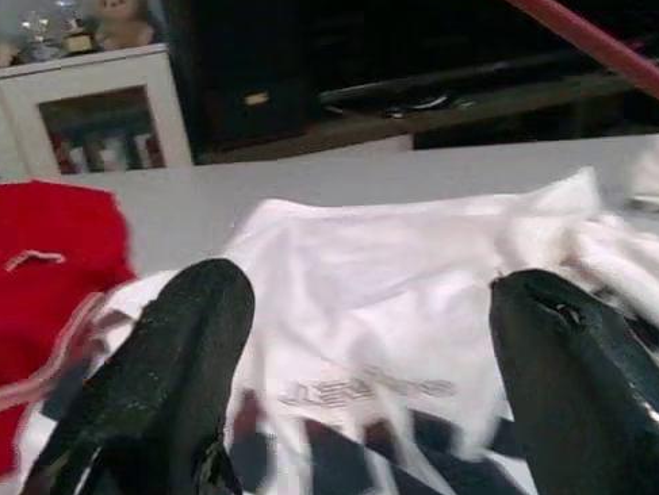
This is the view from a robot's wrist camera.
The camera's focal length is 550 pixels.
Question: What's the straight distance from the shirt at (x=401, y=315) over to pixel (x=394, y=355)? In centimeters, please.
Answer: 4.8 cm.

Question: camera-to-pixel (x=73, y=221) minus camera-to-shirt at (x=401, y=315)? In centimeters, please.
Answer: 25.2 cm.

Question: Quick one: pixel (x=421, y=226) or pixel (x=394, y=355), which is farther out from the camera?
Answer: Pixel (x=421, y=226).

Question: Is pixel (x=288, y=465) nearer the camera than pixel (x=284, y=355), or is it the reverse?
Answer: Pixel (x=288, y=465).

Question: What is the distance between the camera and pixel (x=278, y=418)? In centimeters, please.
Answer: 27.9 cm.

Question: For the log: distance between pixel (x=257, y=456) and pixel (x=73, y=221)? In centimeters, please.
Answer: 45.6 cm.

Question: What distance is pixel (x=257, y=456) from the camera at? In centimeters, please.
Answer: 25.7 cm.

